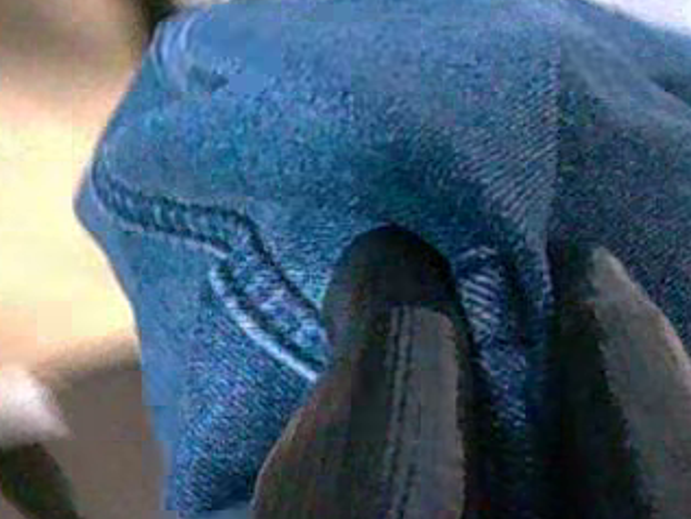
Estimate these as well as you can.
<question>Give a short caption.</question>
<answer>Gripper handling blue denim</answer>
<question>Is the spot at pixel (450, 373) nearer to the camera than the spot at pixel (397, 20), or the other way round?</question>
<answer>The spot at pixel (450, 373) is closer to the camera.</answer>
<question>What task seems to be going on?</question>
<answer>The gripper seems to be grasping or moving a piece of clothing.</answer>
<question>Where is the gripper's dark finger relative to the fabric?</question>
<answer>The dark finger is pressed against the front of the fabric, partly tucked into its folds.</answer>
